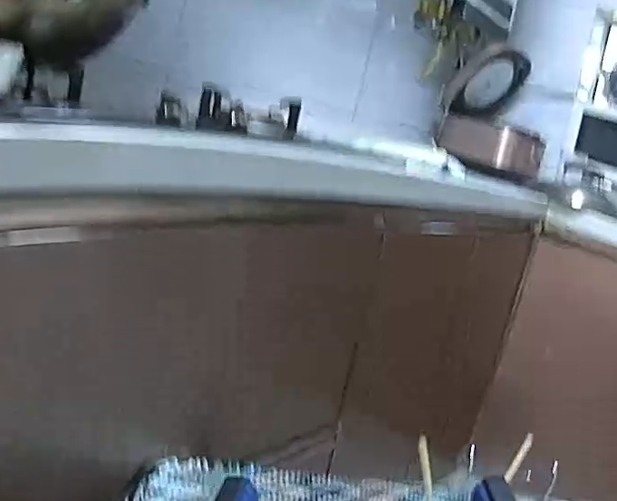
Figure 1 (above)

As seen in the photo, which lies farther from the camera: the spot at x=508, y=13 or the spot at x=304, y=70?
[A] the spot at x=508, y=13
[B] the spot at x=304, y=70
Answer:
A
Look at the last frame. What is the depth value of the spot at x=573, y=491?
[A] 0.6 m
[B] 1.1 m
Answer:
B
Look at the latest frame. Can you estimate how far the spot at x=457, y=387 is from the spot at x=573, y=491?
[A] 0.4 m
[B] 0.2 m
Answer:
A
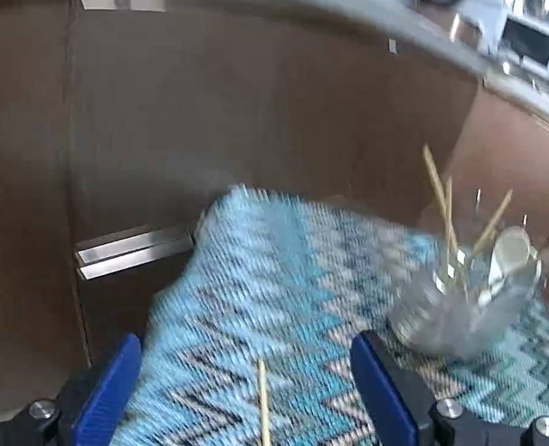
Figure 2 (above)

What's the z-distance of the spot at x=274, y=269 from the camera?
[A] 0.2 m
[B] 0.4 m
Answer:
B
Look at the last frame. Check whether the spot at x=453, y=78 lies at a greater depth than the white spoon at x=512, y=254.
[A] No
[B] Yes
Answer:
B
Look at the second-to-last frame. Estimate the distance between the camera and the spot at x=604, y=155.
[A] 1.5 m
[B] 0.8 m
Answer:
A
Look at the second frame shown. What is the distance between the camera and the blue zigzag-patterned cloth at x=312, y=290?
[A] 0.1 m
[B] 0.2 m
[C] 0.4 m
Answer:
C
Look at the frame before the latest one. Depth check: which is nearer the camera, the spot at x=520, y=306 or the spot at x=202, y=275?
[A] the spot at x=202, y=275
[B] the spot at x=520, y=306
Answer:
A
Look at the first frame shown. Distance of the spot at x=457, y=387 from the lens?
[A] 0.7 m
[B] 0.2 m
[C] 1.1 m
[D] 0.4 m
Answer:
C
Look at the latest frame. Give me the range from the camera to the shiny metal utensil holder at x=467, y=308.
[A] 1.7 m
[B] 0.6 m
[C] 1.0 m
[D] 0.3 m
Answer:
D
